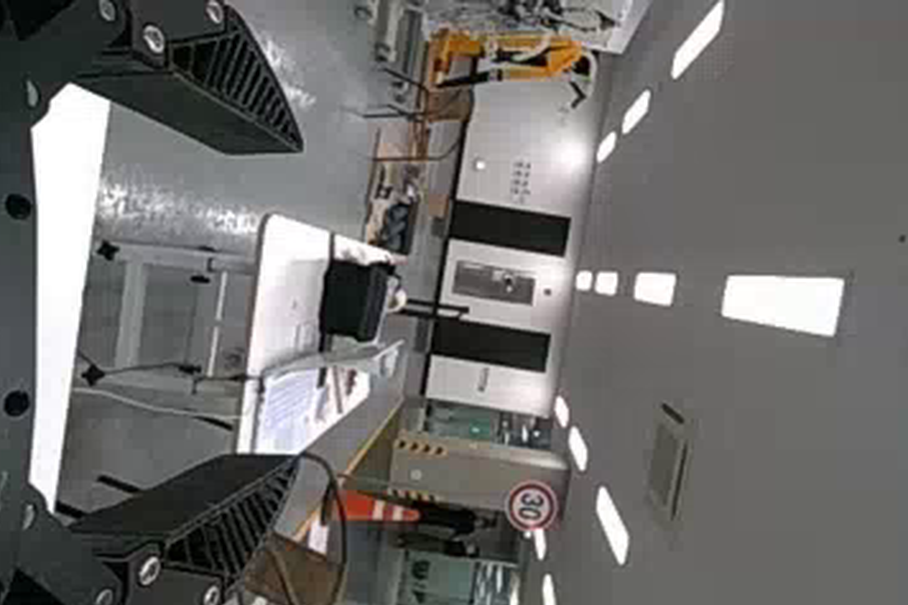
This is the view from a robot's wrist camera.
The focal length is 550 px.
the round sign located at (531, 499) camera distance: 5.16 m
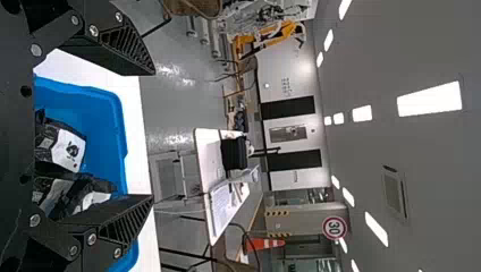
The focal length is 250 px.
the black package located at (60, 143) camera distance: 0.38 m
